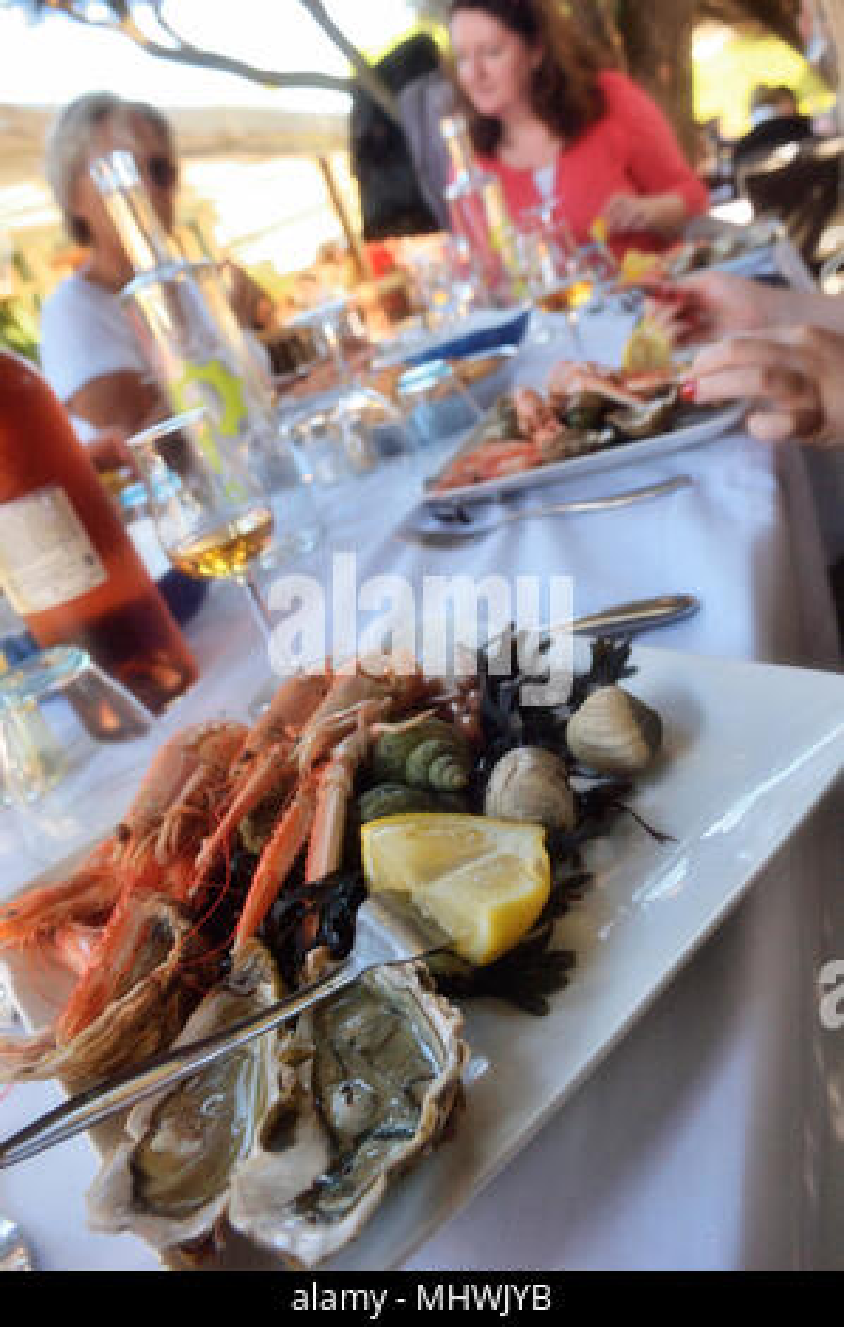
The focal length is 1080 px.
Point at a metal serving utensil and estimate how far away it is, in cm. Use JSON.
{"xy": [506, 518], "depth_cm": 63.0}
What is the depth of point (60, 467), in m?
0.591
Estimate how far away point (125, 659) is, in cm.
63.4
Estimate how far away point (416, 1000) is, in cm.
31.8
